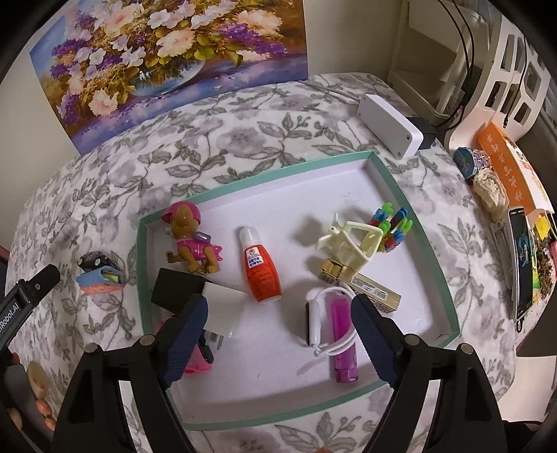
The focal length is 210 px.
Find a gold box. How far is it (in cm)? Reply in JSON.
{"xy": [358, 282], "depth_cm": 17.7}
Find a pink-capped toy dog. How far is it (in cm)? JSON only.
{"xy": [191, 237], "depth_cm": 20.0}
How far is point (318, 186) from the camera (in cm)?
24.3
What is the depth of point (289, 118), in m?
0.292
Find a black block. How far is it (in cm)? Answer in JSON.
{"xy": [177, 285], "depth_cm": 18.1}
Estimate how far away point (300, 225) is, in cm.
22.6
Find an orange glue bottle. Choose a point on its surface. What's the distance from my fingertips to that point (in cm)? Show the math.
Where the fingertips would meet: at (279, 298), depth ≈ 12.9 cm
Orange glue bottle: at (261, 272), depth ≈ 18.8 cm
Forward = object depth − fingertip depth = 18.8 − 12.9 = 5.9 cm
Right of the fingertips ≈ -1.5 cm
Down from the fingertips ≈ -0.8 cm
Distance = √(forward² + right² + down²) = √(5.9² + (-1.5)² + (-0.8)²) = 6.1 cm
